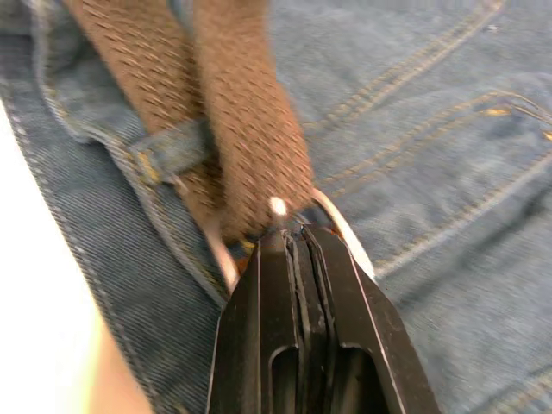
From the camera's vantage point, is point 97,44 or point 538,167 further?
point 538,167

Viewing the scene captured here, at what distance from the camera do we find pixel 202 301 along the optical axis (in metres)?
0.105

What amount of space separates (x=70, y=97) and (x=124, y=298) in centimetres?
7.3

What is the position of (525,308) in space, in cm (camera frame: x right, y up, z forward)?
(7.9, -3.3, 10.7)

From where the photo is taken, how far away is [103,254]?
111 mm

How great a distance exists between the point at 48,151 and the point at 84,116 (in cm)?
2.3

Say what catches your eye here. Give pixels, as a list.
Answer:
- buckle [341, 228]

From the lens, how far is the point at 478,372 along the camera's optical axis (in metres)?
0.095

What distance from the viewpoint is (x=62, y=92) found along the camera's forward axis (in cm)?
12.0

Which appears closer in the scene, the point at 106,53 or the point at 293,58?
the point at 106,53

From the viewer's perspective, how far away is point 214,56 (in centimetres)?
10.0

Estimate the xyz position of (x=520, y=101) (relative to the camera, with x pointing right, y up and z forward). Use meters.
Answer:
(0.111, 0.048, 0.153)

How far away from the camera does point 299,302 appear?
6.4cm

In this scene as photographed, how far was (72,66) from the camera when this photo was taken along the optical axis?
0.123 m

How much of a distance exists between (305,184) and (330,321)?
4.7 cm

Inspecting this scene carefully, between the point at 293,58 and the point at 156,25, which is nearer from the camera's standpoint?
the point at 156,25

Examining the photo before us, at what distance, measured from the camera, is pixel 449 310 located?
105 millimetres
